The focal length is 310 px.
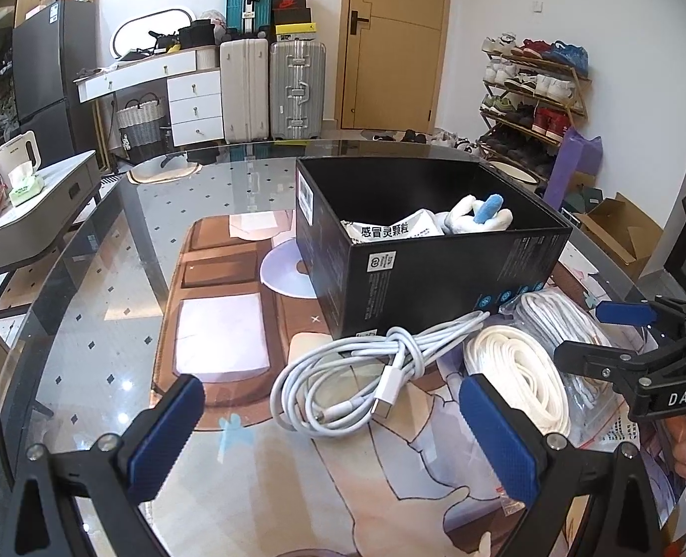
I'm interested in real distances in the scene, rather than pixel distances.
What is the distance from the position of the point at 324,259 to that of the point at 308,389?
72mm

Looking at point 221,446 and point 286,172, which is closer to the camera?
point 221,446

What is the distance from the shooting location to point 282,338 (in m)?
0.178

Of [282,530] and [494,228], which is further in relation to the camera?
[494,228]

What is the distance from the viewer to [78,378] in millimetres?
133

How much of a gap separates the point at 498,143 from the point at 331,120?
1361 mm

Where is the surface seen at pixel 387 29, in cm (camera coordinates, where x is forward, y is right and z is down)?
(184.0, 37.6, -201.2)

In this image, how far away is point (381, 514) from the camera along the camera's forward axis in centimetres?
10.4

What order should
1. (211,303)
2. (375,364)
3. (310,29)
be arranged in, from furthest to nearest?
1. (310,29)
2. (211,303)
3. (375,364)

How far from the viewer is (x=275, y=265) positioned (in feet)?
0.756

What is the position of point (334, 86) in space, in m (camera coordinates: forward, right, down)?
(2.104, -0.058, -1.544)

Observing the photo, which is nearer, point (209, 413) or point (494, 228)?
point (209, 413)

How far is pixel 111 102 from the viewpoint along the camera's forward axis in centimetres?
148.9

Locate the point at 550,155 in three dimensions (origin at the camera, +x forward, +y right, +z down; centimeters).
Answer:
(134.3, 118.5, -70.9)

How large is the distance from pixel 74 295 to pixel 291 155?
0.380 meters

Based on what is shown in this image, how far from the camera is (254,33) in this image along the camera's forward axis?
137.1cm

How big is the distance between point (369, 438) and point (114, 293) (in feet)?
0.711

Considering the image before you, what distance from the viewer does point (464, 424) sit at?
141 millimetres

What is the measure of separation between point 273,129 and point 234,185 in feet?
5.589

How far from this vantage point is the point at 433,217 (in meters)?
0.210

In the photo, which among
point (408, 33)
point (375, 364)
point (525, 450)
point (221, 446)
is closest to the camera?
point (525, 450)

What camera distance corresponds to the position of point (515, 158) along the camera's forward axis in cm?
144.2

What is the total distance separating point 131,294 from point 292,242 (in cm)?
14.2
